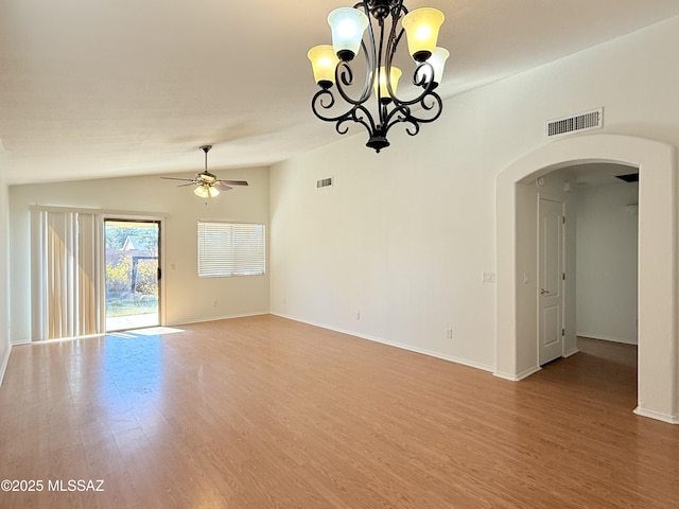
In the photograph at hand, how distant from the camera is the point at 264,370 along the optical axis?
4.59 m

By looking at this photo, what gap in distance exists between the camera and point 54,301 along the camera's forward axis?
6.27 metres

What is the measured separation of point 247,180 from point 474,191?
5.49 m

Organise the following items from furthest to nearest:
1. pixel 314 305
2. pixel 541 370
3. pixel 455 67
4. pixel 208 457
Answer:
pixel 314 305
pixel 541 370
pixel 455 67
pixel 208 457

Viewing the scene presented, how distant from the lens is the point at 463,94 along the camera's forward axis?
15.5ft

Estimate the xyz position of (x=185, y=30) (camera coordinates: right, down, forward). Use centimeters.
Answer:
(-95, -138, 230)

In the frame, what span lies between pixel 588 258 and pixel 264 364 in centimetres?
569

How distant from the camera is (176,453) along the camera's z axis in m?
2.71

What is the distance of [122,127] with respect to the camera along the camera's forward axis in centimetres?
377

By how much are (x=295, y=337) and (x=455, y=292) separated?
286cm

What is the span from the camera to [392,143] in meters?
5.72

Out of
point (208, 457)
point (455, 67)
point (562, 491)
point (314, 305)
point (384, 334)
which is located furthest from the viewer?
point (314, 305)

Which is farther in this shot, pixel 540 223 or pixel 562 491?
pixel 540 223

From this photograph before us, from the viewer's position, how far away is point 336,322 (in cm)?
692

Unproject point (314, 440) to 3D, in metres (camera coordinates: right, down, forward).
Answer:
(-0.19, 1.44, 2.89)

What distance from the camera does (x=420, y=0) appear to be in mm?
2492

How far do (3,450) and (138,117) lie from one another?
293 centimetres

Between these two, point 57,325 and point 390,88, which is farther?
point 57,325

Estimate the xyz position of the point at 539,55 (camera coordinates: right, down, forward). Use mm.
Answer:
(1963, -1952, 3666)

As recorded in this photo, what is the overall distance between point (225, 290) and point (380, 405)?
5598mm

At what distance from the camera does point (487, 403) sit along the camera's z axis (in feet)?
11.7

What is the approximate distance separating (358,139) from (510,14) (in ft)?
12.2

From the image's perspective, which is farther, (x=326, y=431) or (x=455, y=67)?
(x=455, y=67)
